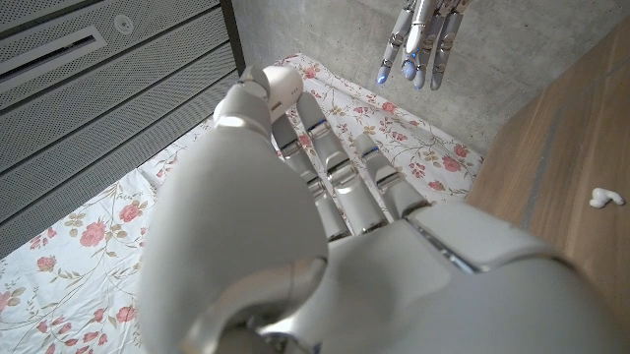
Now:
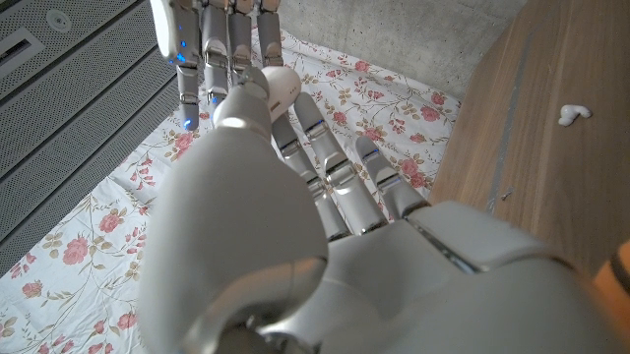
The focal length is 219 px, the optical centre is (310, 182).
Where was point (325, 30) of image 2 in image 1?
[358, 69]
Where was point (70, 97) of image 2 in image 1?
[116, 90]
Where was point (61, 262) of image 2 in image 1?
[78, 242]
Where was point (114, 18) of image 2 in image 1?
[170, 28]
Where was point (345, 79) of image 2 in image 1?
[371, 116]
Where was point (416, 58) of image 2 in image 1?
[443, 109]
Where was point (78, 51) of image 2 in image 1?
[132, 51]
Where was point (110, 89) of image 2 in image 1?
[152, 88]
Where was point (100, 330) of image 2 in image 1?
[99, 319]
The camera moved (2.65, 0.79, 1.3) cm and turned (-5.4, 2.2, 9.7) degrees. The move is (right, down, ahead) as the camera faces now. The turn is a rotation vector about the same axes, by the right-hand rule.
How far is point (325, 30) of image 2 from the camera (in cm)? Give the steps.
Same point in image 1: (358, 69)
Lens distortion: small, but non-square pixels can throw off triangulation
Depth by eye ≈ 95.5 cm
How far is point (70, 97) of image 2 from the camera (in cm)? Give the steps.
Same point in image 1: (116, 90)
Lens distortion: small, but non-square pixels can throw off triangulation
Depth by eye ≈ 103.3 cm
